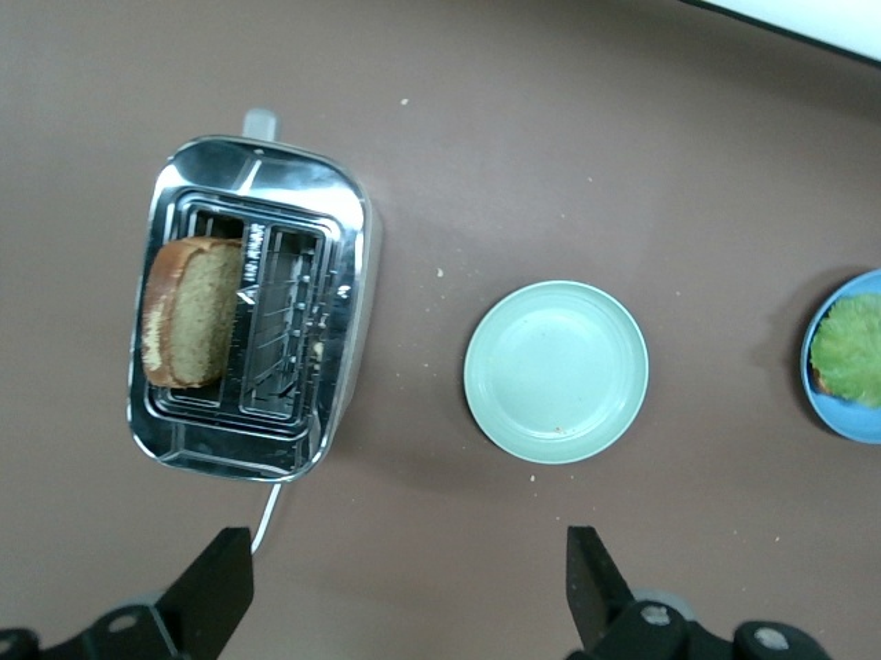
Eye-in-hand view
How wide must the gripper open to fit around the pale green plate at pixel (558, 356) in cm? No need to be exact.
=> Approximately 20 cm.
I need the actual distance from the pale green plate at pixel (558, 356) to the blue plate at pixel (851, 420), not the on-screen one. [cm] No need to be exact.
=> Approximately 36 cm.
